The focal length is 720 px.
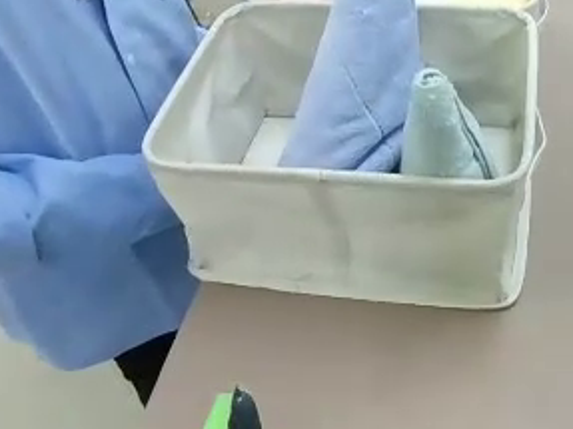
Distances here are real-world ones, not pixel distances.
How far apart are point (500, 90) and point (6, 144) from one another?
0.46 metres

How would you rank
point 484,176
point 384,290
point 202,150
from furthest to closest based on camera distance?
point 202,150 → point 384,290 → point 484,176

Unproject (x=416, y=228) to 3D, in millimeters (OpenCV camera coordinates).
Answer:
(89, 10, 496)

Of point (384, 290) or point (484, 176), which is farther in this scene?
point (384, 290)

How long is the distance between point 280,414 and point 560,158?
351 mm

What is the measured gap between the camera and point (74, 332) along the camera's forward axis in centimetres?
79.1

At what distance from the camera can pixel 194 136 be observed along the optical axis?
61.1cm

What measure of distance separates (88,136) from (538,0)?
1.456ft

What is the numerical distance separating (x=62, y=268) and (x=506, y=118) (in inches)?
18.13

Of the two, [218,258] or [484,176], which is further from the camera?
[218,258]

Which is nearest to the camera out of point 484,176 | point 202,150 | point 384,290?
point 484,176

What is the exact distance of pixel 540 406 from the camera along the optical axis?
480 millimetres

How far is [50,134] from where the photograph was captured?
66.7cm

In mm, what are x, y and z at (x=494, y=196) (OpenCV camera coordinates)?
(133, -11, 451)

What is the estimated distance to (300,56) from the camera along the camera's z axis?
67.6cm

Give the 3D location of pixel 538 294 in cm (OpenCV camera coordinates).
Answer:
(19.7, 6.4, 54.5)

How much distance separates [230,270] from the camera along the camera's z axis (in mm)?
593

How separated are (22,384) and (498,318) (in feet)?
4.60

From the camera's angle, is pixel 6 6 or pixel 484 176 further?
pixel 6 6

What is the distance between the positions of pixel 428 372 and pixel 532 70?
24.0cm

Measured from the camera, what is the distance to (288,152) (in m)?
0.60

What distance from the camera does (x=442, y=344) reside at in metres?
0.53

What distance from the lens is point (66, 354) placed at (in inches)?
32.20
